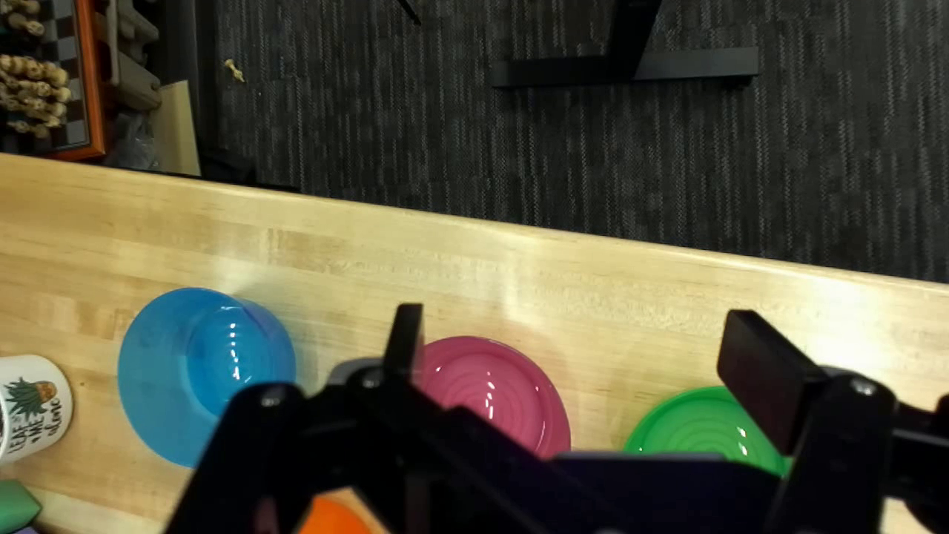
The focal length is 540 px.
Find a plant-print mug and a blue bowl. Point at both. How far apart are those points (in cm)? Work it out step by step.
Plant-print mug: pixel (34, 386), depth ≈ 40.4 cm
Blue bowl: pixel (205, 343), depth ≈ 40.6 cm
Gap across the image ≈ 13.0 cm
Depth gap = 40.6 - 40.4 = 0.2 cm
Straight-line distance = sqrt(gap across the image^2 + depth gap^2) = sqrt(13.0^2 + 0.2^2) = 13.0 cm
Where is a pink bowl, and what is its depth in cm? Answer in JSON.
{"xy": [476, 375], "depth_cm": 35.9}
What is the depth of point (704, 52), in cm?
117.5
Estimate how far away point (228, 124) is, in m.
1.47
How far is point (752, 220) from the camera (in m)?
1.22
